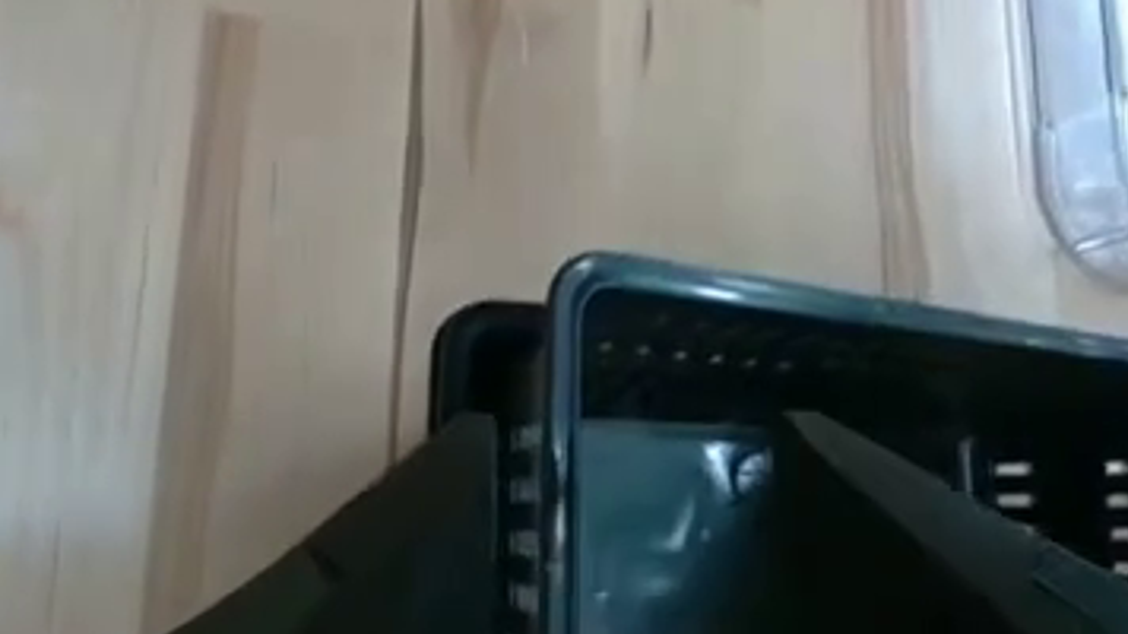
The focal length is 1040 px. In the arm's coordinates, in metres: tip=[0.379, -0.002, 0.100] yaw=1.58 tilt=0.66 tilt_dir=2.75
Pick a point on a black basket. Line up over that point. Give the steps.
Black basket: at (1066, 423)
Where the gripper would land: (460, 512)
Offset right in the picture: about 0.111 m
Offset up in the picture: about 0.016 m
Picture right, in the arm's axes = (cos(yaw), sin(yaw)) = (cos(1.58), sin(1.58)) = (-0.009, 1.000)
Picture up, in the arm's axes = (-sin(yaw), cos(yaw)) = (-1.000, -0.009)
Move = offset right * picture right + offset up * picture up = 0.111 * (-0.009, 1.000) + 0.016 * (-1.000, -0.009) = (-0.017, 0.111) m
Goal = tip + move = (0.379, -0.002) + (-0.017, 0.111) = (0.362, 0.109) m
Length of the move = sqrt((-0.017)^2 + 0.111^2) = 0.112 m
Lined up before the move (within 0.02 m)? 0.112 >= 0.02, so no
